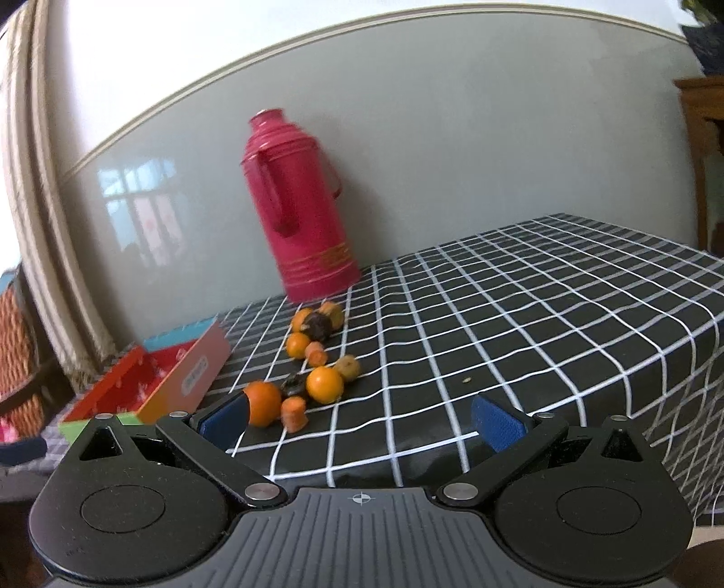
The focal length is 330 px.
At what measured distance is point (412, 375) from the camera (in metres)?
0.30

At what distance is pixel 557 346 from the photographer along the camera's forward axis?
10.18 inches

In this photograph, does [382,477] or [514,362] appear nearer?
[382,477]

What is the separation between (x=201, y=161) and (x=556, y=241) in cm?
74.1

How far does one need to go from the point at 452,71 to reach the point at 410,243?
40.9 centimetres

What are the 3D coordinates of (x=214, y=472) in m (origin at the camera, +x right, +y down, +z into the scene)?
(-0.031, 0.034, 0.061)

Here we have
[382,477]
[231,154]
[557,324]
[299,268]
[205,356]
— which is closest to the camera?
[382,477]

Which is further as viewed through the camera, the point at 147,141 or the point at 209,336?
the point at 147,141

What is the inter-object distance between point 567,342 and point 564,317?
0.05 m

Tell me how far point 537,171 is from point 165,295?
37.17 inches

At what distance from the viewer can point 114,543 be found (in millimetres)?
33

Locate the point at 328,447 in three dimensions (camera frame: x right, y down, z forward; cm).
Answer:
(-2.4, 10.2, 24.0)

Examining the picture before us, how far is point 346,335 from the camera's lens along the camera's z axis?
42.4 cm

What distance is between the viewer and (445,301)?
1.405ft

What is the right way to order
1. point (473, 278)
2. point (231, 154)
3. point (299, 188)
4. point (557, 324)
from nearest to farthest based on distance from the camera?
point (557, 324) → point (473, 278) → point (299, 188) → point (231, 154)

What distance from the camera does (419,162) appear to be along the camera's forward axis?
65.0 cm

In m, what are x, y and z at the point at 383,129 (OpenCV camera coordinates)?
(0.046, -0.381, 0.628)

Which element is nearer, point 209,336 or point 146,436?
point 146,436

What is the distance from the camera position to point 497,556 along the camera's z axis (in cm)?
3.9

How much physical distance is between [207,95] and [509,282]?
0.73 metres

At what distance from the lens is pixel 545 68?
55.4cm

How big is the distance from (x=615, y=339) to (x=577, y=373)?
0.06 m

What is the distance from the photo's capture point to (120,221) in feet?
2.23
